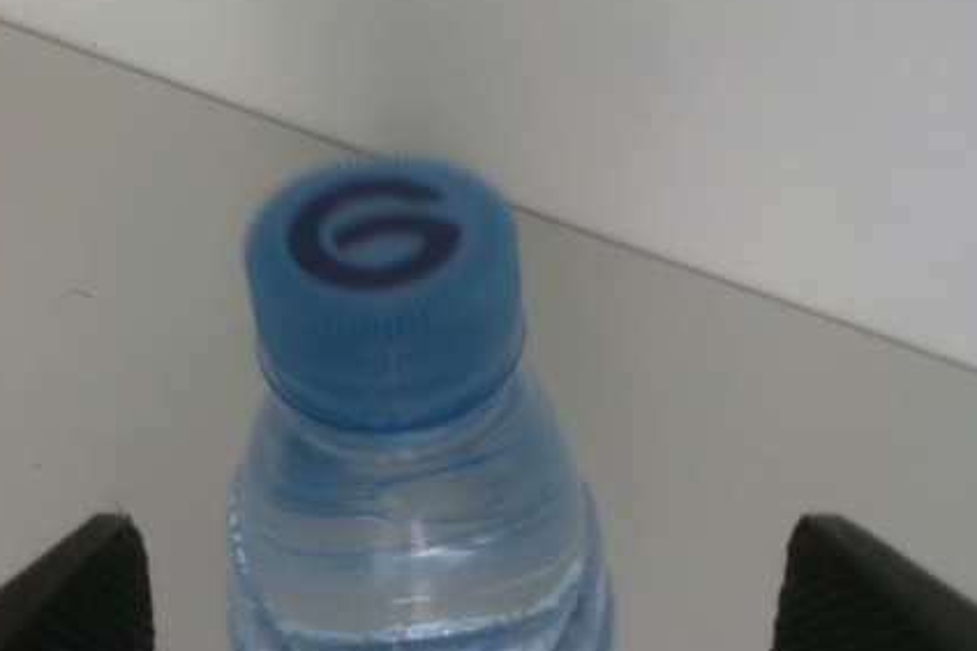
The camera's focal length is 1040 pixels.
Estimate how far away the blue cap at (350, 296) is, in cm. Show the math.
Actual size ≈ 9.7 cm
Edge pixels: (251, 305), (518, 283)
Size in the image = √((518 − 251)² + (305 − 283)²) = 268 px
Distance = focal length × actual size ÷ size in the image = 1040 × 9.7 ÷ 268 = 37.6 cm
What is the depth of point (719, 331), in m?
0.351
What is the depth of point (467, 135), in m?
0.381
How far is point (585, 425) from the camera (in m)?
0.328
